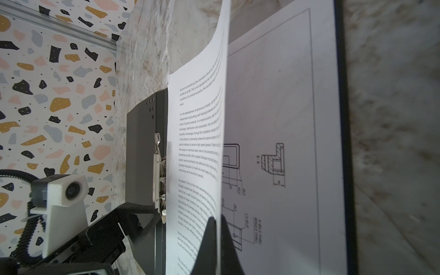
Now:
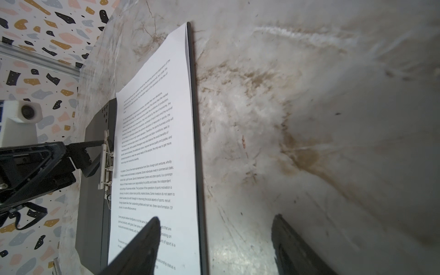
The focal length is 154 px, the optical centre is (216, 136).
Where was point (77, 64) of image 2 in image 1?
[113, 36]
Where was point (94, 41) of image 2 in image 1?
[131, 6]
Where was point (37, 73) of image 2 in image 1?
[76, 47]
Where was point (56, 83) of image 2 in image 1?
[95, 59]
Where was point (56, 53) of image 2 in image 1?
[92, 24]
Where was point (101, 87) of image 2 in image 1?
[147, 65]
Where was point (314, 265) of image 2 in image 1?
on the gripper
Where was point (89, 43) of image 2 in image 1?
[125, 9]
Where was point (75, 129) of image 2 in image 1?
[117, 110]
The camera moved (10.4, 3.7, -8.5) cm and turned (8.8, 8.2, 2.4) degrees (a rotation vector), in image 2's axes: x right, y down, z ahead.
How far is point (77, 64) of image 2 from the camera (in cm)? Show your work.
Match in image 1: (113, 36)
Lens distortion: small, but non-square pixels can throw off triangulation
Depth by eye ~ 66.8 cm
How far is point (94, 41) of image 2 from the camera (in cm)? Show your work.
Match in image 1: (131, 6)
Lens distortion: small, but non-square pixels can throw off triangulation
Depth by eye ~ 55.3 cm
